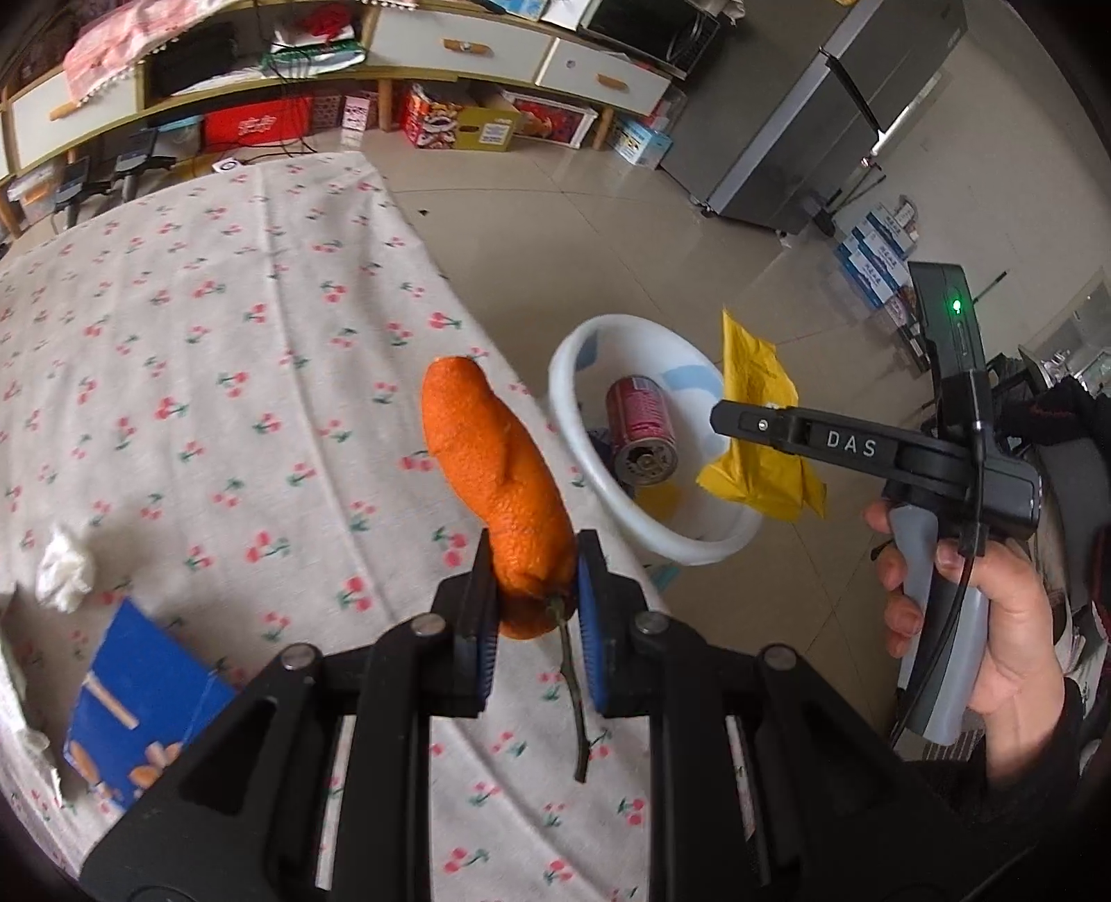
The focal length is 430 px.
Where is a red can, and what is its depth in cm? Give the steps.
Pixel: (640, 431)
Edges: (610, 437), (673, 429)
Size in the image = √((673 - 610)² + (437 - 429)²) = 64 px
True size ≈ 4.7 cm
Distance from the camera = focal length · true size / size in the image = 430 · 4.7 / 64 = 31.6 cm
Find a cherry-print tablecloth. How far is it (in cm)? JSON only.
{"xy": [208, 347], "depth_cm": 16.4}
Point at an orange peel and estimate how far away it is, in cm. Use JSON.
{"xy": [496, 479], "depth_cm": 9.5}
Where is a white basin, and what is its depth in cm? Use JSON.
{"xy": [590, 368], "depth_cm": 34.5}
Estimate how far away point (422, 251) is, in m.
0.254
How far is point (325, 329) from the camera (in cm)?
19.5
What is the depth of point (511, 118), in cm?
91.6
